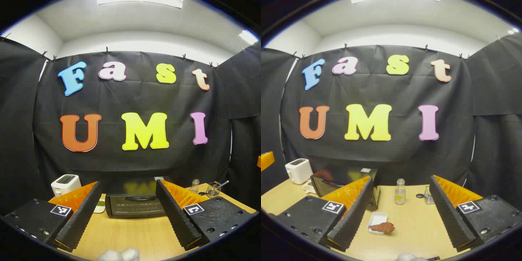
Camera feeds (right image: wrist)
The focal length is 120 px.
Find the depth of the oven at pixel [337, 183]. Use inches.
Around 17.3 in
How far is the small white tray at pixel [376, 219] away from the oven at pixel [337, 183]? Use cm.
Around 26.4 cm
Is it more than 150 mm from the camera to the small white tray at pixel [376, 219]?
Yes
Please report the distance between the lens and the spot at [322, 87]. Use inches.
Around 33.8 in
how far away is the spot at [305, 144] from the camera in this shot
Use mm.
Around 787 mm
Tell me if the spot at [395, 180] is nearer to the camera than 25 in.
No
